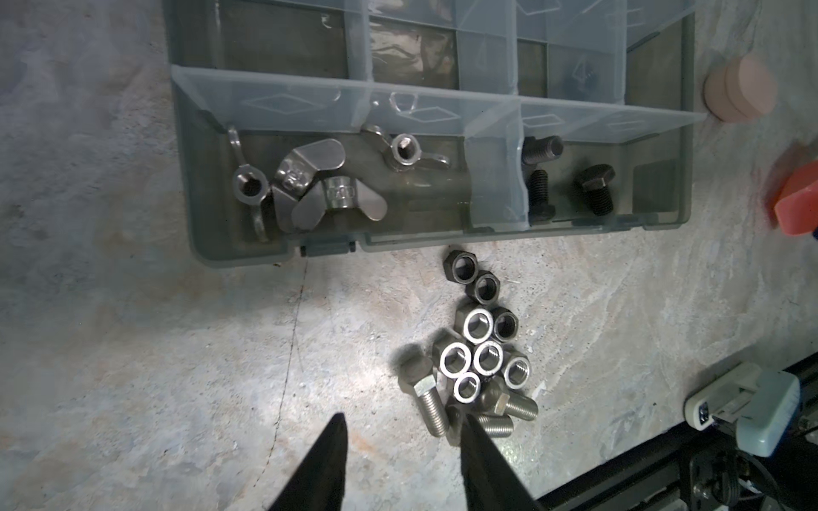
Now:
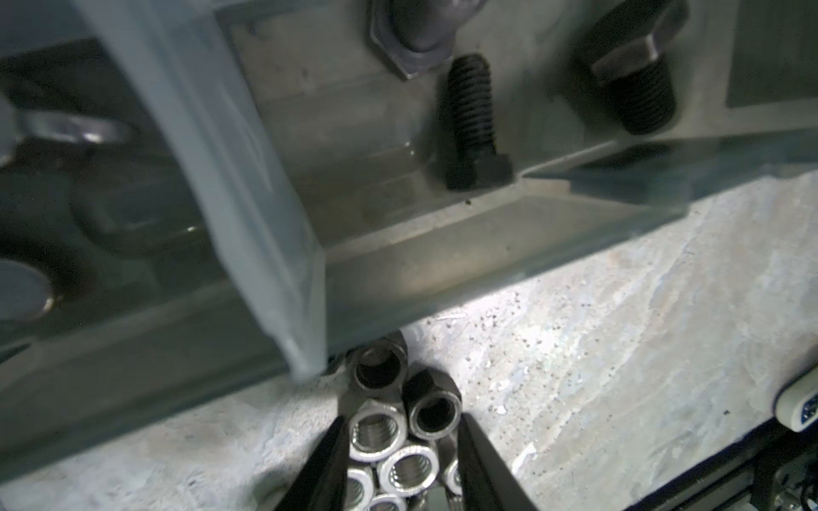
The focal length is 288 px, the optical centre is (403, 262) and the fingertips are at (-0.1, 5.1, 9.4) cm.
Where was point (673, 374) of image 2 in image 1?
[621, 360]
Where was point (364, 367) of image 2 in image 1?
[480, 288]
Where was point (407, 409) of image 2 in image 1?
[494, 317]
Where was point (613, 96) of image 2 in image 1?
[589, 197]
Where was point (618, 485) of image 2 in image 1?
[592, 440]
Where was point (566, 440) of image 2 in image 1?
[562, 387]
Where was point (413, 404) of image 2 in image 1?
[497, 315]
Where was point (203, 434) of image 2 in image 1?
[394, 308]
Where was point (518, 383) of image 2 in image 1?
[540, 334]
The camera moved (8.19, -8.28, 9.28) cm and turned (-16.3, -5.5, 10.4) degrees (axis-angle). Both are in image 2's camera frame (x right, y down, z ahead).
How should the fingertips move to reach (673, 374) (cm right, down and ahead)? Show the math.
In image 1: (621, 360)
Lens distortion: small
With the camera's turn undone = (621, 360) rotated by (16.3, 5.5, -10.4) degrees = (666, 235)
Parallax in y = 235 - 374 = -139 px
Pixels from centre = 235 - 262 = -27 px
Depth = (focal length * move down - pixels from centre * move ahead) / parallax = (288 * (-8.28) - (-27) * 9.28) / (-139) = (-2384.64 - (-250.56)) / (-139) = -2134.08 / (-139) = 15.4 cm
Right of the camera: about 14.6 cm
Down from the camera: about 5.6 cm
From the fingertips = (right, down, depth) - fingertips = (14.6, 5.6, 15.4) - (-0.1, 5.1, 9.4) = (14.7, 0.5, 6.0) cm
Is that point where the fingertips would close? no
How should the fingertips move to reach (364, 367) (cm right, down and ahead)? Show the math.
In image 1: (480, 288)
Lens distortion: small
With the camera's turn undone = (480, 288) rotated by (16.3, 5.5, -10.4) degrees = (509, 187)
Parallax in y = 187 - 367 = -180 px
Pixels from centre = 187 - 262 = -75 px
Depth = (focal length * move down - pixels from centre * move ahead) / parallax = (288 * (-8.28) - (-75) * 9.28) / (-180) = (-2384.64 - (-696)) / (-180) = -1688.64 / (-180) = 9.4 cm
Right of the camera: about -1.3 cm
Down from the camera: about 3.2 cm
From the fingertips = (right, down, depth) - fingertips = (-1.3, 3.2, 9.4) - (-0.1, 5.1, 9.4) = (-1.2, -1.9, 0.0) cm
Is that point where the fingertips would close? maybe
